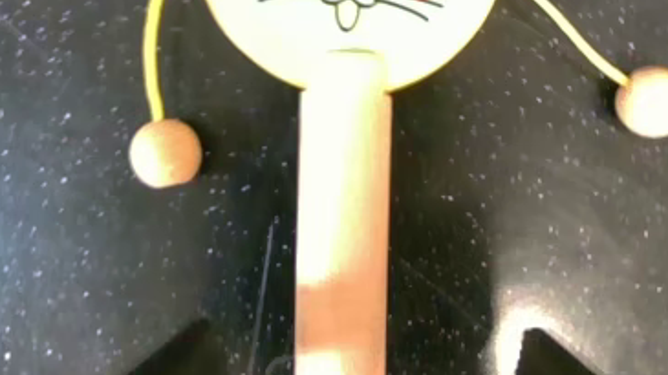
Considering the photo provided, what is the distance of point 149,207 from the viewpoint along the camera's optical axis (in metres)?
0.109

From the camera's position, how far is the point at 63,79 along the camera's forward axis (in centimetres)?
10.7

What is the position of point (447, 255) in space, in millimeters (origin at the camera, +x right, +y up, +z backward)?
(21, -12, -109)

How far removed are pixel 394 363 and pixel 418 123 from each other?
4.4cm

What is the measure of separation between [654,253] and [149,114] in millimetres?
95

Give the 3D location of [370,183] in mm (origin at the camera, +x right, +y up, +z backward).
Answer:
(5, 1, -86)

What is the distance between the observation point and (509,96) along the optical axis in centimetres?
10.5

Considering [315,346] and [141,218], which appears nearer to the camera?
[315,346]

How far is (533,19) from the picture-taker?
103 mm

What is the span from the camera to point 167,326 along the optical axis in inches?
4.40

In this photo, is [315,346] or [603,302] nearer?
[315,346]

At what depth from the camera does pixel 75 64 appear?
107mm

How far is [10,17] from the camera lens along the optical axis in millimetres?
106

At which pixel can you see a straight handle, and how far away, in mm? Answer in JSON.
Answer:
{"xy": [341, 271], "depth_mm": 86}

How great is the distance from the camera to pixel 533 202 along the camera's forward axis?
107mm

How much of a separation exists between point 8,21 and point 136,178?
35mm
